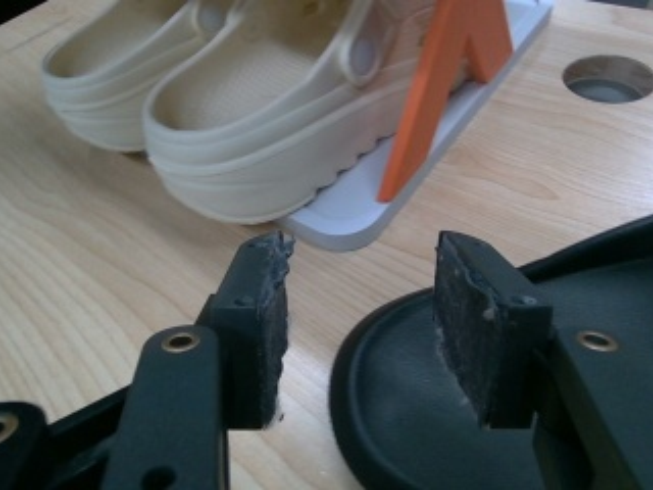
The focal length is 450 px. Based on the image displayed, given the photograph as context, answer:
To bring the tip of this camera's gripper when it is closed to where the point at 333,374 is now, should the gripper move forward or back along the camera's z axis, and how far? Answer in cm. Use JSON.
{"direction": "forward", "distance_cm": 4.7}

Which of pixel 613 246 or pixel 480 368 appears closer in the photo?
pixel 480 368

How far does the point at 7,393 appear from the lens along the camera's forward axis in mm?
200

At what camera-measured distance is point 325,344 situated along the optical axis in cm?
18.9

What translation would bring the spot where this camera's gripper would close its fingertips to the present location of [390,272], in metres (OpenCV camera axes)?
(0.021, 0.006, 0.093)

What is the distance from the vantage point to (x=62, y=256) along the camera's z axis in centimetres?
24.7

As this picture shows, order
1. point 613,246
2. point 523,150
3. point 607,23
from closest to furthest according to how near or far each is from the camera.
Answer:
point 613,246 < point 523,150 < point 607,23

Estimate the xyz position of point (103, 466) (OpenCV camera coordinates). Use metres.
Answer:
(-0.032, 0.031, 0.062)

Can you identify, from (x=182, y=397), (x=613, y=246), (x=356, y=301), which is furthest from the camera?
(x=356, y=301)

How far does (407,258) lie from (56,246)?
0.649 ft

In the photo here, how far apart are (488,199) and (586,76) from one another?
0.433ft

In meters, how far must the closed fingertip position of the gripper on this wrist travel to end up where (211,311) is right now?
0.05

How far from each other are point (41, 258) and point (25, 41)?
311 mm

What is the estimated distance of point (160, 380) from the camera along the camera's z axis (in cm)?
6.1

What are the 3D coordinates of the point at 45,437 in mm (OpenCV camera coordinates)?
(-36, 25, 57)

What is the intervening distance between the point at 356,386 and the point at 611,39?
28.5 centimetres

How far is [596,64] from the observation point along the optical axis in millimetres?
280

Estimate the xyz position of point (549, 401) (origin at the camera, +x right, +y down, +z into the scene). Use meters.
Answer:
(0.036, 0.025, 0.071)

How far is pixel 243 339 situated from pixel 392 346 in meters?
0.09

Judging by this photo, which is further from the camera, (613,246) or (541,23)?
(541,23)

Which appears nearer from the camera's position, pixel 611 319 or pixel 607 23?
pixel 611 319

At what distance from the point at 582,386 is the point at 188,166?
169 mm

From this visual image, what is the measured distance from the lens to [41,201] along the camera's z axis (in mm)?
279

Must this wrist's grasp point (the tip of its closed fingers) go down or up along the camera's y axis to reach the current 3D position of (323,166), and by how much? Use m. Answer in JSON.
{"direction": "up", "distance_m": 0.044}

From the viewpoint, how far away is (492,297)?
7.6 cm

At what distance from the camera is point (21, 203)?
28.1 cm

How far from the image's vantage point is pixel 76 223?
0.26 m
